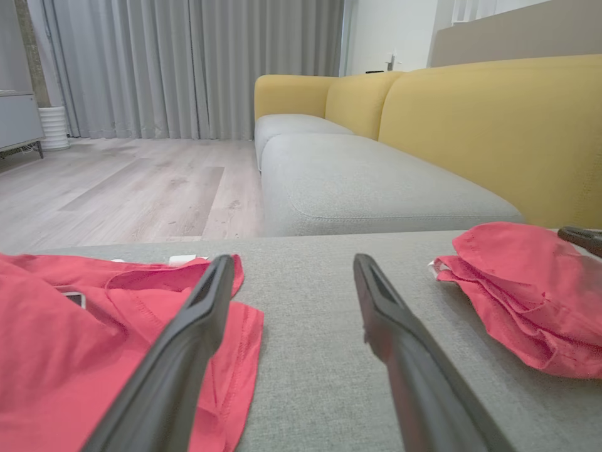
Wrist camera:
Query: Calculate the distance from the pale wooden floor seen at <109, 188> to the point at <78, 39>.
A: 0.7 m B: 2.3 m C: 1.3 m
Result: B: 2.3 m
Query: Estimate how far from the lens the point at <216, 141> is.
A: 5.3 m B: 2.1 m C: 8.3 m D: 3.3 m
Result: D: 3.3 m
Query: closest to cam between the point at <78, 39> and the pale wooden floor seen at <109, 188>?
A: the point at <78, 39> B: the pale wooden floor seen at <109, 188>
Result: B: the pale wooden floor seen at <109, 188>
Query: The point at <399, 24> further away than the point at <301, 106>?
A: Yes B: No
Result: B: No
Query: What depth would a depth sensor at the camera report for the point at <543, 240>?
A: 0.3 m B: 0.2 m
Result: A: 0.3 m
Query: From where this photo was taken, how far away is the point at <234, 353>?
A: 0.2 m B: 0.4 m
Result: A: 0.2 m
